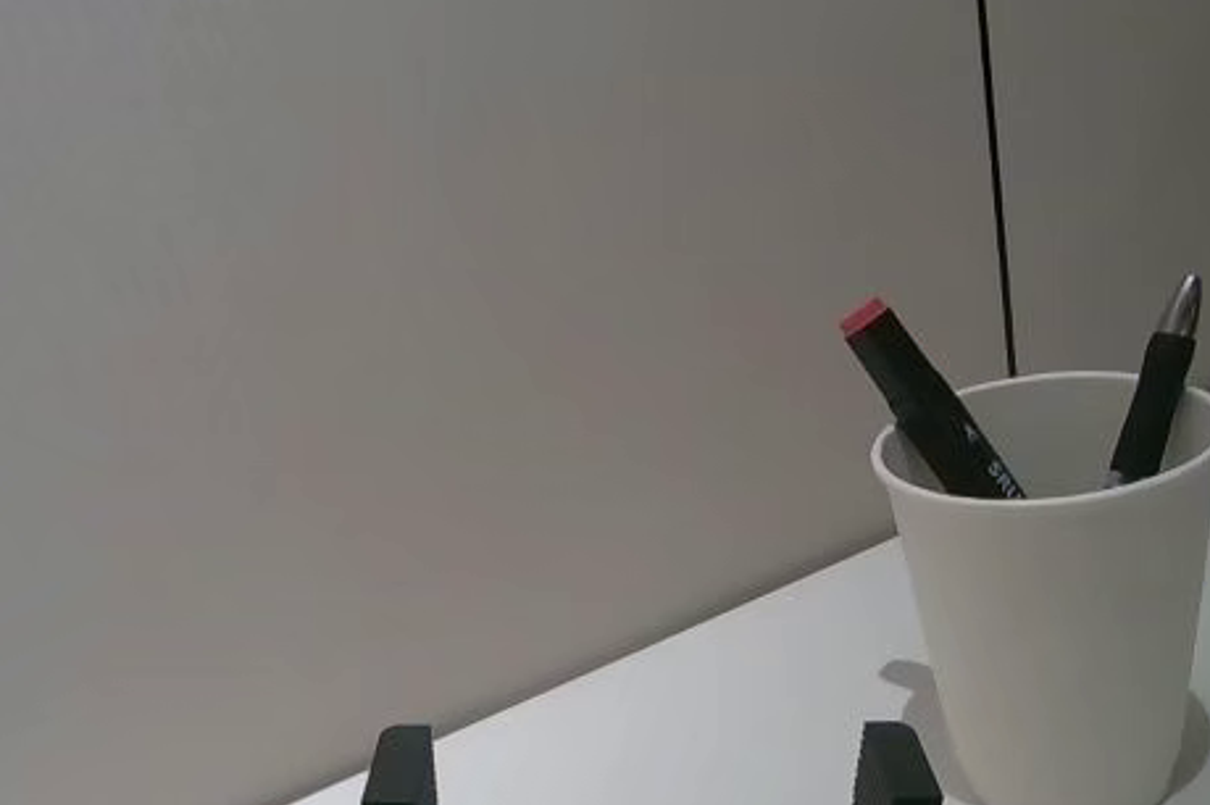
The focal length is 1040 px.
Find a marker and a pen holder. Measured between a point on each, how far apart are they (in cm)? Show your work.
Marker: pixel (929, 401), depth ≈ 29.1 cm
Pen holder: pixel (1058, 598), depth ≈ 25.2 cm
Offset in the image plane ≈ 5.7 cm
Depth offset = 29.1 - 25.2 = 3.9 cm
Distance = sqrt(offset in the image plane^2 + depth offset^2) = sqrt(5.7^2 + 3.9^2) = 6.9 cm
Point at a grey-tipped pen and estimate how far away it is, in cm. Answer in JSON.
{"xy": [1153, 385], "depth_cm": 26.2}
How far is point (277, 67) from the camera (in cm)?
32.3
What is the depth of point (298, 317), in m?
0.350
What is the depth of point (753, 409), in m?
0.432
